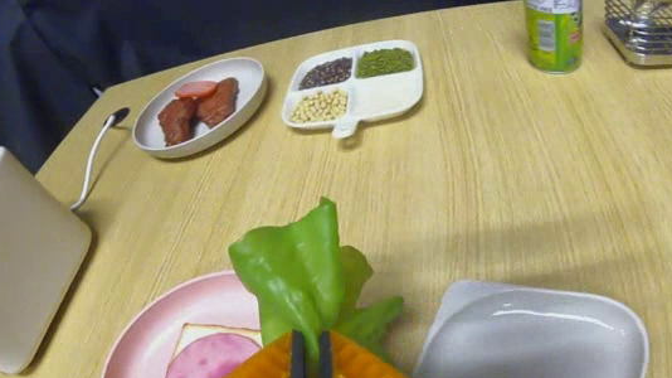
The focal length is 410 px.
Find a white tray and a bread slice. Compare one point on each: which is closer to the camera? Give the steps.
White tray: at (383, 96), depth ~ 42.1 cm
Bread slice: at (193, 332), depth ~ 25.6 cm
Compare the depths: 25.6 < 42.1
Closer to the camera: bread slice
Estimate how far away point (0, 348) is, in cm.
26.8
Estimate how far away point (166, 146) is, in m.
0.494
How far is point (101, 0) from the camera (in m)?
0.815
